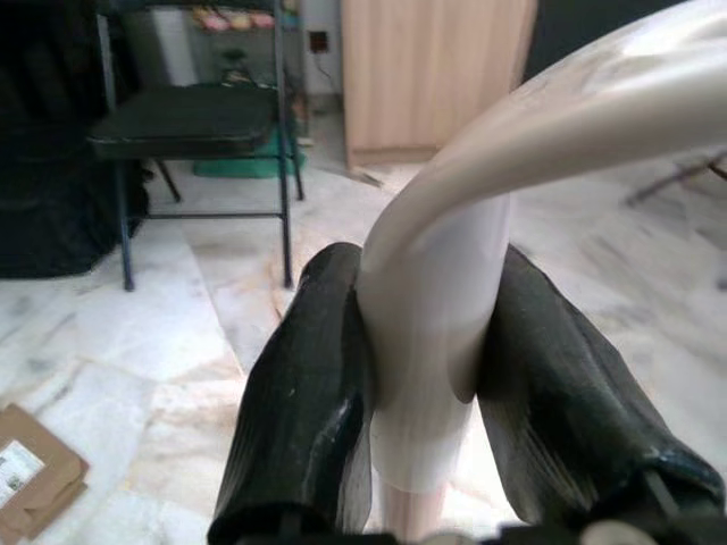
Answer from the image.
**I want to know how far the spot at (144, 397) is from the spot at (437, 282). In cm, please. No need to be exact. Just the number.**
100

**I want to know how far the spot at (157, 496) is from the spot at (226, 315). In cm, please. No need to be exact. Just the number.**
41

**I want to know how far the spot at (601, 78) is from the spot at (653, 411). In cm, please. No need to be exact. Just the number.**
6

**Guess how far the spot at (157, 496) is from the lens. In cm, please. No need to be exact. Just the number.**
78

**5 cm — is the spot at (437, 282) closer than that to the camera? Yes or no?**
No

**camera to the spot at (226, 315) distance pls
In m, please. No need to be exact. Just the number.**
1.08

